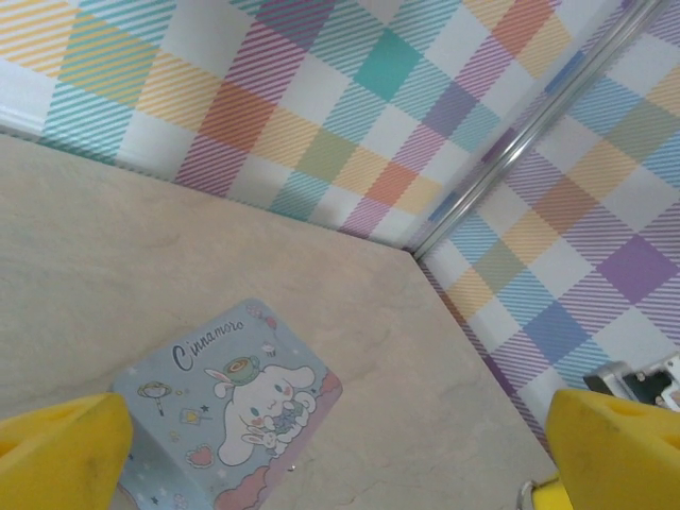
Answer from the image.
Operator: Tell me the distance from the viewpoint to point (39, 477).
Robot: 67 millimeters
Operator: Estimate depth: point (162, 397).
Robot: 282 millimeters
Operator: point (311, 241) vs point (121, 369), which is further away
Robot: Point (311, 241)
